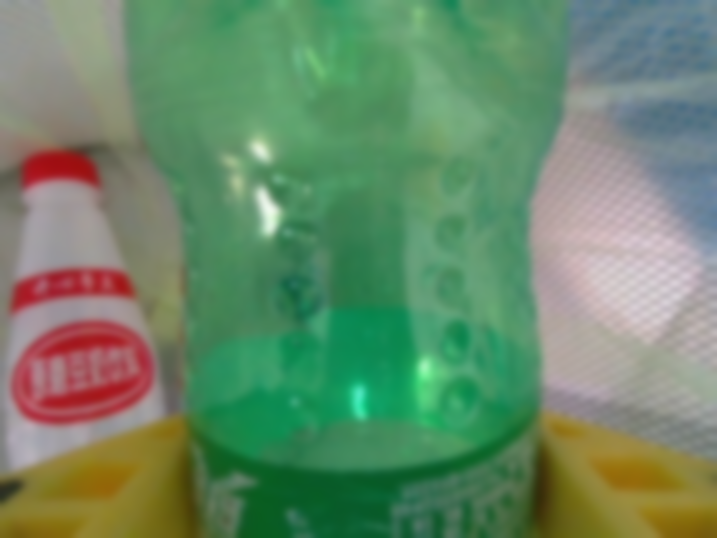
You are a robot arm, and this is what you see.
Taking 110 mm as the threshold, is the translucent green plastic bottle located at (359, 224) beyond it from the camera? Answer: no
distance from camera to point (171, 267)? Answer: 245 mm
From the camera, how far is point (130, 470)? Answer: 69 mm
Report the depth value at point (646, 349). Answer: 129 mm
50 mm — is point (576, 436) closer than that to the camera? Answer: no
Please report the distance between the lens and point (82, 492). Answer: 69 mm
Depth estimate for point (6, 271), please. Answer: 206 mm
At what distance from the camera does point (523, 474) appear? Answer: 69 mm
